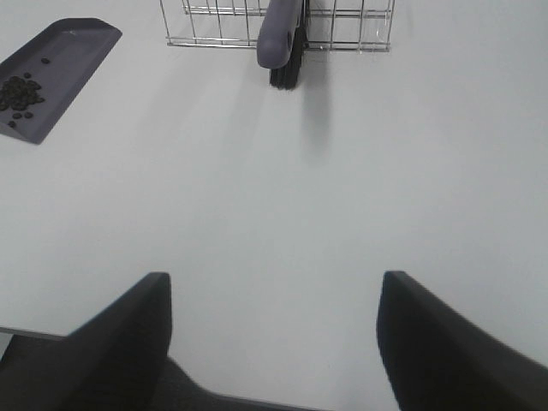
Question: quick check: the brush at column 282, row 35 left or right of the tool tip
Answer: right

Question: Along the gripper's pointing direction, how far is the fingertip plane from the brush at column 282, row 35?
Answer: about 282 millimetres

